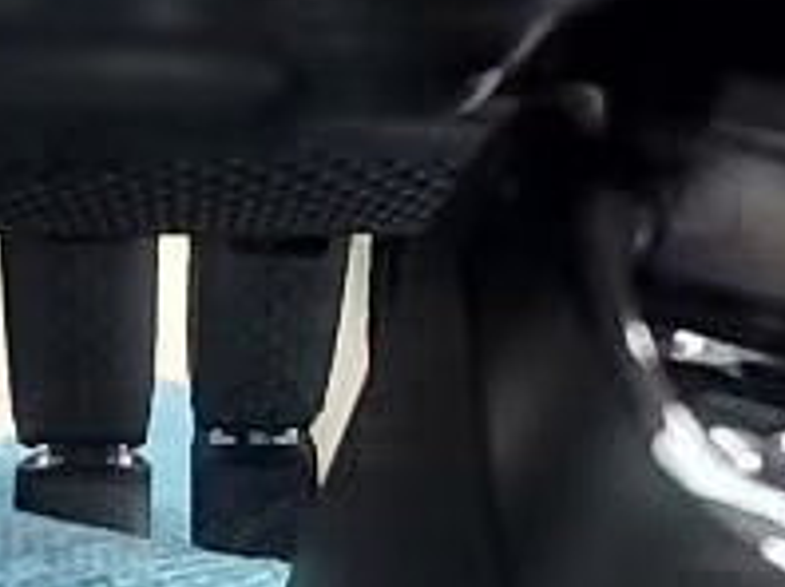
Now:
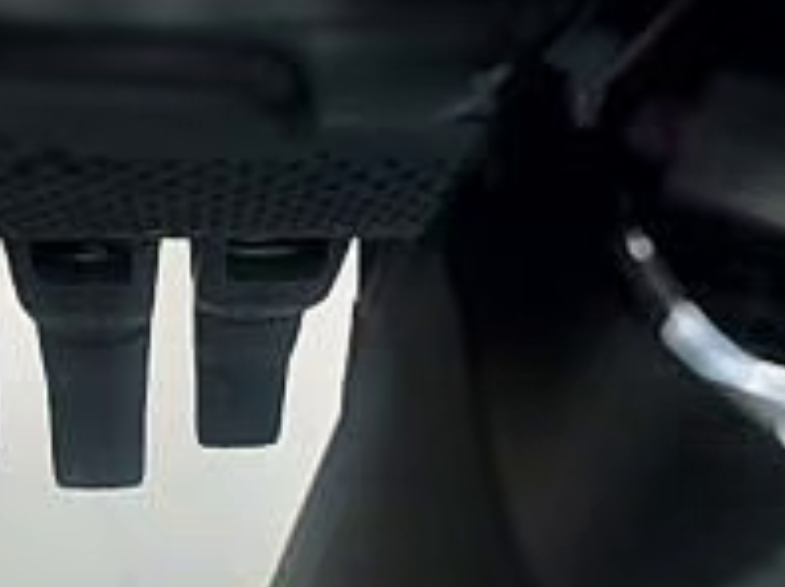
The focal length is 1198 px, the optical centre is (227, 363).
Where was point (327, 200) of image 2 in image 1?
on the gripper
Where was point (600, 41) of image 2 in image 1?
on the gripper
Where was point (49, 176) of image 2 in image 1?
on the gripper
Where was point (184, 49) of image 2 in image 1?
on the gripper
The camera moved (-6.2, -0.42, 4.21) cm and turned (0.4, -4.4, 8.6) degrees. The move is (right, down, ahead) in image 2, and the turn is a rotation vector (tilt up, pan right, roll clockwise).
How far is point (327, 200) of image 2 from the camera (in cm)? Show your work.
In image 1: it moves with the camera, so can't triangulate
Depth ~ 8.4 cm
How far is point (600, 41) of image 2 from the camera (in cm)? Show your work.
In image 1: it moves with the camera, so can't triangulate
Depth ~ 6.8 cm
